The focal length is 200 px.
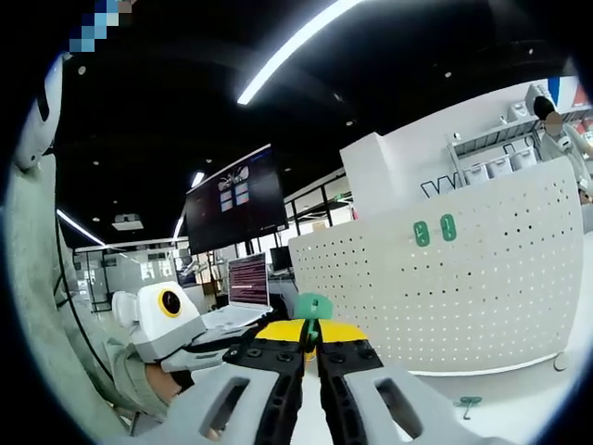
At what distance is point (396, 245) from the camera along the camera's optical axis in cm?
33.8

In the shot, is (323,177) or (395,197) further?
(323,177)

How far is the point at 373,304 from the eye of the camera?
1.243ft

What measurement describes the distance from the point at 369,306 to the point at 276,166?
0.581 meters

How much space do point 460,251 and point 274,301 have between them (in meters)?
2.633

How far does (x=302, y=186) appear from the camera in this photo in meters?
4.614

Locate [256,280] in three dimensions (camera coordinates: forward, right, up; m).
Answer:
(0.807, -0.218, -0.224)

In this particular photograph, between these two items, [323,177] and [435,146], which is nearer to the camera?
[435,146]

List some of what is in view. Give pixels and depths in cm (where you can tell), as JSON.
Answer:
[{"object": "loose green hook", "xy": [465, 402]}, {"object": "plate", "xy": [483, 297]}, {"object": "laptop", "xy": [246, 280], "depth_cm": 85.8}, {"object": "dark wall screen", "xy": [232, 217], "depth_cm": 78.7}]

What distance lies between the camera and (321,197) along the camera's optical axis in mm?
4437

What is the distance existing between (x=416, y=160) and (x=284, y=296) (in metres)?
2.680

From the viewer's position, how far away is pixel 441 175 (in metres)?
2.144

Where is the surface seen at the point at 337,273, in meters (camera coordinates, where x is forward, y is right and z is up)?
(0.445, 0.071, -0.106)

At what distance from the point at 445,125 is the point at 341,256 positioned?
2.833 meters

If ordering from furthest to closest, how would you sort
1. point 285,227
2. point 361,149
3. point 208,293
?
point 208,293 → point 361,149 → point 285,227

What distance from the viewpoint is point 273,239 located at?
18.400 feet

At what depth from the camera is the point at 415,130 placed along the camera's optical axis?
2.328 m

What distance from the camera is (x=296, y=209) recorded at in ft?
16.645
